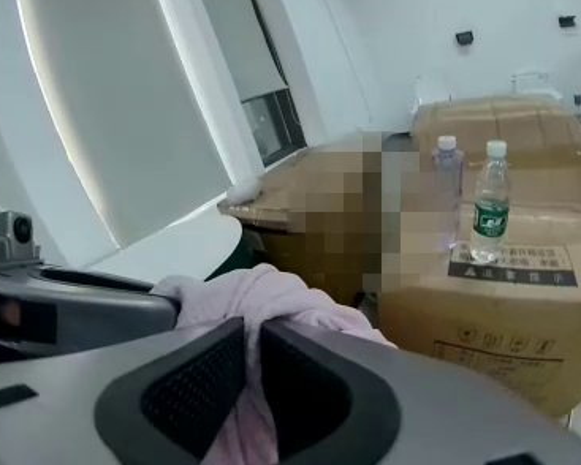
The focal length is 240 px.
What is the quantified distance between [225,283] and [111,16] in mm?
1508

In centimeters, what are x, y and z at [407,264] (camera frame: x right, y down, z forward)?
(24.3, 7.0, 48.4)

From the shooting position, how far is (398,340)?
518 millimetres

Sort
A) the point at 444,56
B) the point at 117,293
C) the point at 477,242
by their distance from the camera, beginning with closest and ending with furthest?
the point at 117,293 → the point at 477,242 → the point at 444,56

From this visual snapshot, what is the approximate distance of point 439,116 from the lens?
68.5 cm

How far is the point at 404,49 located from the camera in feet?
6.863

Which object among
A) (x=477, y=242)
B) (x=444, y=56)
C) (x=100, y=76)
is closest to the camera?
(x=477, y=242)

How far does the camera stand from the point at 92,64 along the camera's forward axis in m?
0.721

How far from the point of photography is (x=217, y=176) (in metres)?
1.378

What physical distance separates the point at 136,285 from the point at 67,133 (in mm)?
1132

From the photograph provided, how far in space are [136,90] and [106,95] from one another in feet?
0.518

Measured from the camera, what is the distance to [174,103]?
1.090 metres

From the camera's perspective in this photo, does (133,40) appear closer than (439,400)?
No

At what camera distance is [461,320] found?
402 mm

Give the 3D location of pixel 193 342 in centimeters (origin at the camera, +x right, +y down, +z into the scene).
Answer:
(-3.4, 4.2, 8.1)

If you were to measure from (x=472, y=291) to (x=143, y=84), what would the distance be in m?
1.472

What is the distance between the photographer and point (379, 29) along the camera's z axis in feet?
6.809

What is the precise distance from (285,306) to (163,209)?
1234 millimetres

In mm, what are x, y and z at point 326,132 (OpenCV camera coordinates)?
(306, -798, 1823)

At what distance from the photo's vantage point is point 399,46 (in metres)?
2.093

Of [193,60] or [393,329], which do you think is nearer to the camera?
[393,329]

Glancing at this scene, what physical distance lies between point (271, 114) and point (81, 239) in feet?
5.320
